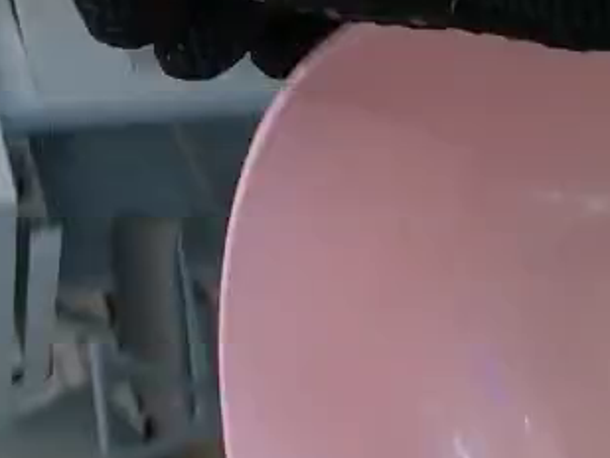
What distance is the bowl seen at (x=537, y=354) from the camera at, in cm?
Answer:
Roughly 16.3 centimetres.
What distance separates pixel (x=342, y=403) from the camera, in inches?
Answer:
Roughly 6.7 inches from the viewpoint.
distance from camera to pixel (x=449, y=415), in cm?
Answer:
Roughly 17.2 centimetres from the viewpoint.
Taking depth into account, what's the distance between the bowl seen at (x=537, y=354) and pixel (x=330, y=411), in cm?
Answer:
4.3 centimetres or so.
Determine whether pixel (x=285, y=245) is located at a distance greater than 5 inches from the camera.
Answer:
Yes
